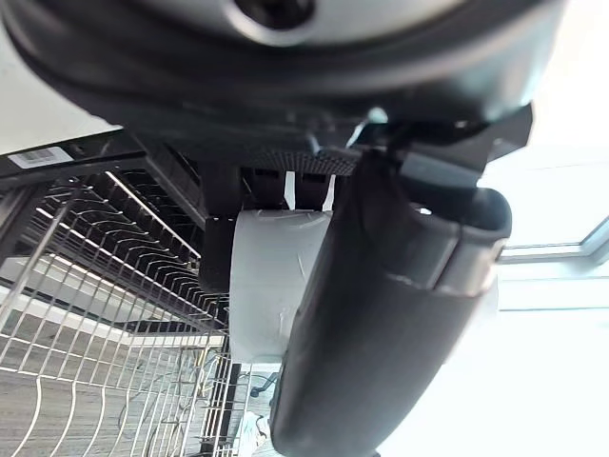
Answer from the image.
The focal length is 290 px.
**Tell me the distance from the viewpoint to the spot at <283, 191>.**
It's about 0.140m away.

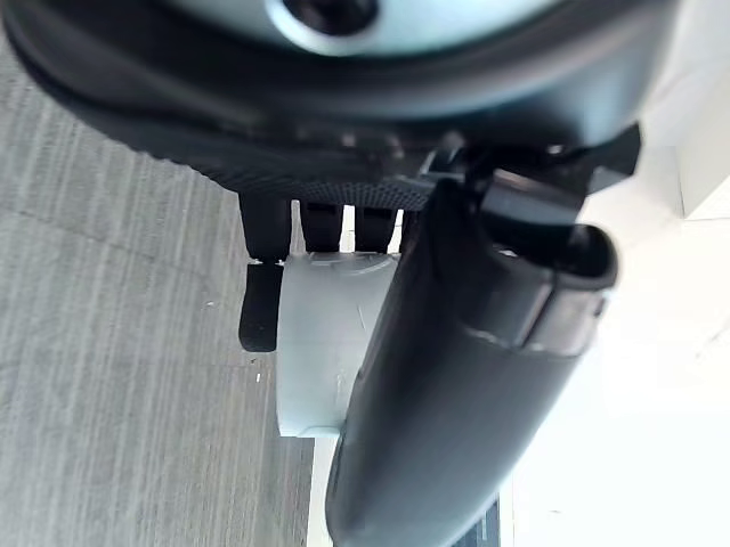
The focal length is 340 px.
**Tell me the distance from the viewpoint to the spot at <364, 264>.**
It's about 0.116m away.

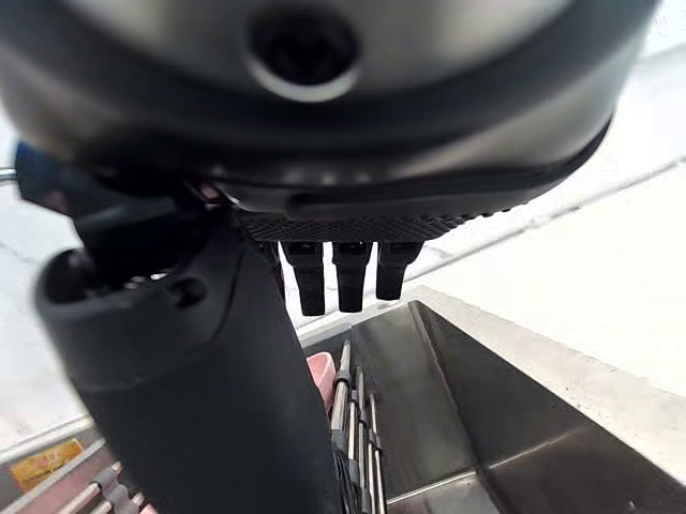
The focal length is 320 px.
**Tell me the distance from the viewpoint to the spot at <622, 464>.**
It's about 0.067m away.

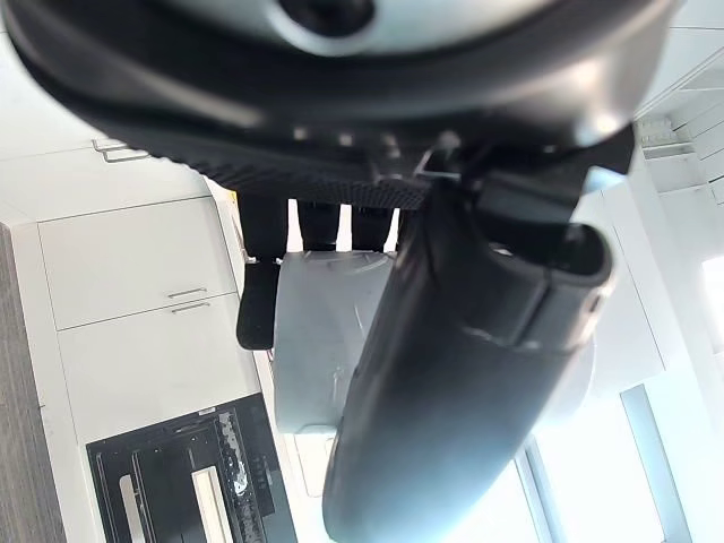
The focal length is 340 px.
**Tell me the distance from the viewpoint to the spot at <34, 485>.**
It's about 1.108m away.

